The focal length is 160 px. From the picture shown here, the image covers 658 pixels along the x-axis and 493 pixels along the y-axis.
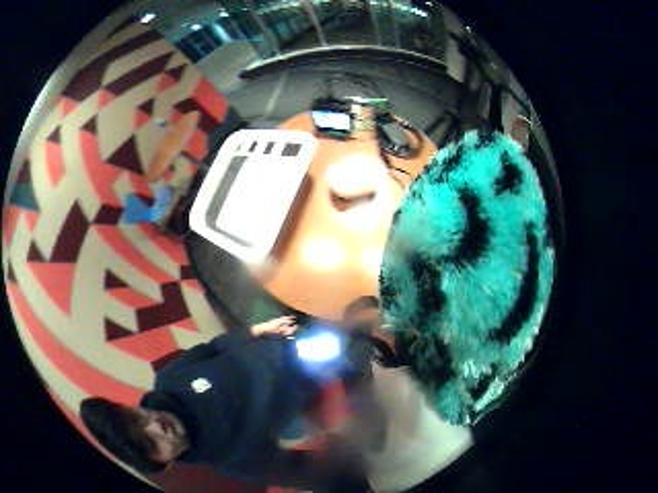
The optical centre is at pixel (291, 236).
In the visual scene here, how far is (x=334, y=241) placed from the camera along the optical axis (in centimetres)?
36.7

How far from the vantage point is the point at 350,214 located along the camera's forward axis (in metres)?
0.360

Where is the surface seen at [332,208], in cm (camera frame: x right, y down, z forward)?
(9.7, -6.6, 37.7)

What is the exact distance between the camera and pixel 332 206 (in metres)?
0.377

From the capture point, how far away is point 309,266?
0.380 meters

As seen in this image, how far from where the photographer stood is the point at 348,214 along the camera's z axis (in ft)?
1.188

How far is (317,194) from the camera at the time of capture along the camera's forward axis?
0.392m

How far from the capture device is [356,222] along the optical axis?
35.4 cm

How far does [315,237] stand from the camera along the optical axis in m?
0.382

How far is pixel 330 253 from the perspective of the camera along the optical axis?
0.367 m

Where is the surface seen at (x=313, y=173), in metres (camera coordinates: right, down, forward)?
(0.058, -0.165, 0.403)

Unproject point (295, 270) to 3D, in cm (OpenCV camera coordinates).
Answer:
(0.8, 8.6, 39.1)
